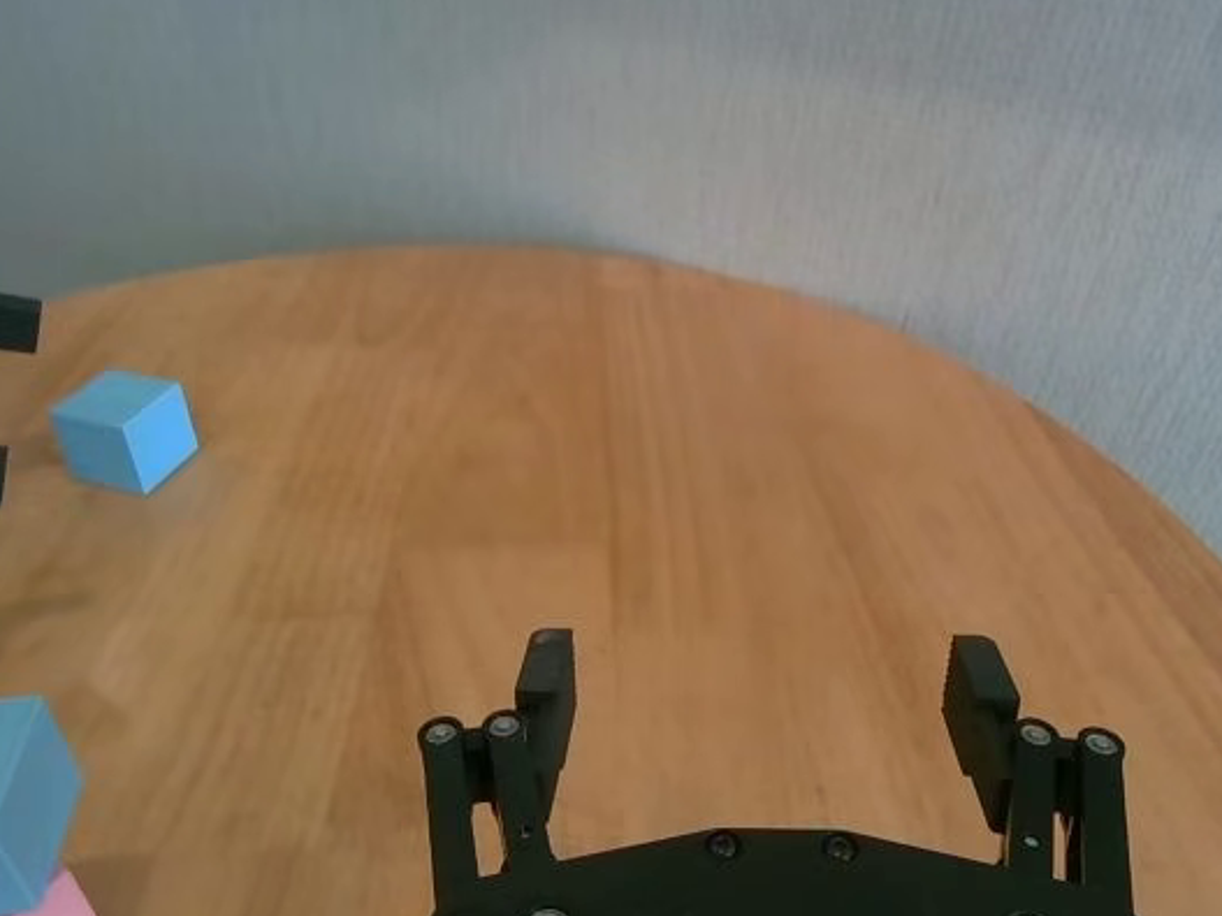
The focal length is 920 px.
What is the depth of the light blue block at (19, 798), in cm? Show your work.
Real size: about 4.0 cm
Opposite edges: (19, 699), (19, 910)
Size in the image = 910 - 699 = 211 px
Distance = focal length * real size / size in the image = 920 * 4.0 / 211 = 17.4 cm
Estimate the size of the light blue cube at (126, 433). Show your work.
Real size: about 4.8 cm
Opposite edges: (106, 371), (146, 492)
Size in the image = sqrt((146 - 106)^2 + (492 - 371)^2) = 127 px
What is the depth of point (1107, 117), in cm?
40.0
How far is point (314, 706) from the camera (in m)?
0.26
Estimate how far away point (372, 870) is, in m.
0.23
